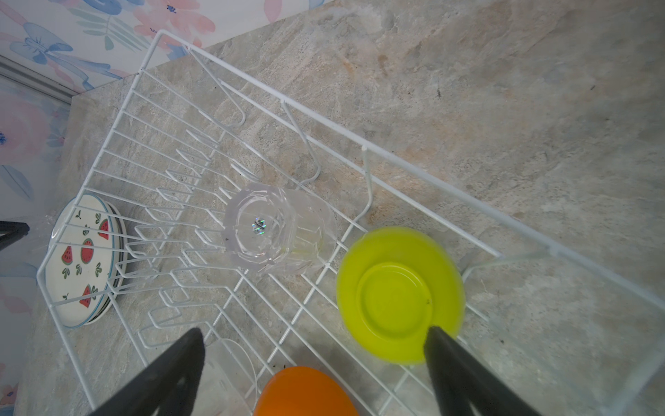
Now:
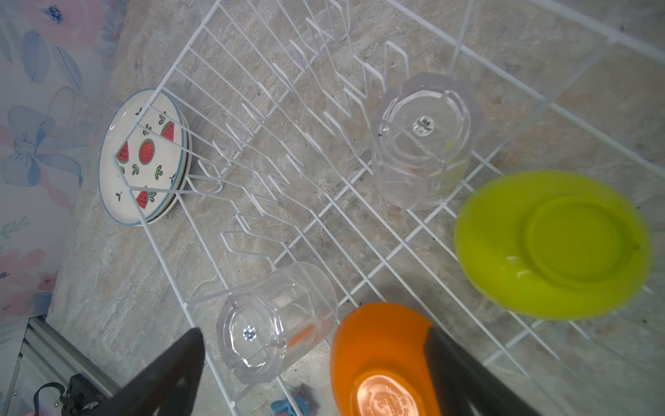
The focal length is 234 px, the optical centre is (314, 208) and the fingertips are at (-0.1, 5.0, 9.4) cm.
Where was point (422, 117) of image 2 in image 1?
[257, 218]
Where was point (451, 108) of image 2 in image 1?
[274, 207]
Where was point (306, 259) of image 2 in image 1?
[229, 334]
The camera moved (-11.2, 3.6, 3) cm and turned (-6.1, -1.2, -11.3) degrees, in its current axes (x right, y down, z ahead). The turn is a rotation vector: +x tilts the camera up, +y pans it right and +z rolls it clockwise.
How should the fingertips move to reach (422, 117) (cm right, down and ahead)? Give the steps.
Same point in image 1: (257, 218)
Lens distortion: small
Without the rotation = (257, 218) rotated by (6.1, 1.2, 11.3) degrees = (264, 182)
Parallax in x = 264 - 422 = -158 px
Pixels from centre = 264 - 314 = -50 px
Depth = (focal length × move right - pixels from centre × move ahead) / parallax = (234 × (-11.2) - (-50) × 3) / (-158) = (-2620.8 - (-150)) / (-158) = -2470.8 / (-158) = 15.6 cm
Right of the camera ≈ 7.2 cm
Down from the camera ≈ -5.7 cm
Offset = (right, down, depth) - fingertips = (7.2, -5.7, 15.6) - (-0.1, 5.0, 9.4) = (7.3, -10.7, 6.2) cm
Between the fingers? no
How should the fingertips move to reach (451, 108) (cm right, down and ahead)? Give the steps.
Same point in image 1: (274, 207)
Lens distortion: small
Without the rotation = (274, 207) rotated by (6.1, 1.2, 11.3) degrees = (282, 175)
Parallax in x = 282 - 451 = -169 px
Pixels from centre = 282 - 314 = -32 px
Depth = (focal length × move right - pixels from centre × move ahead) / parallax = (234 × (-11.2) - (-32) × 3) / (-169) = (-2620.8 - (-96)) / (-169) = -2524.8 / (-169) = 14.9 cm
Right of the camera ≈ 8.8 cm
Down from the camera ≈ -6.0 cm
Offset = (right, down, depth) - fingertips = (8.8, -6.0, 14.9) - (-0.1, 5.0, 9.4) = (8.9, -11.0, 5.5) cm
Between the fingers? no
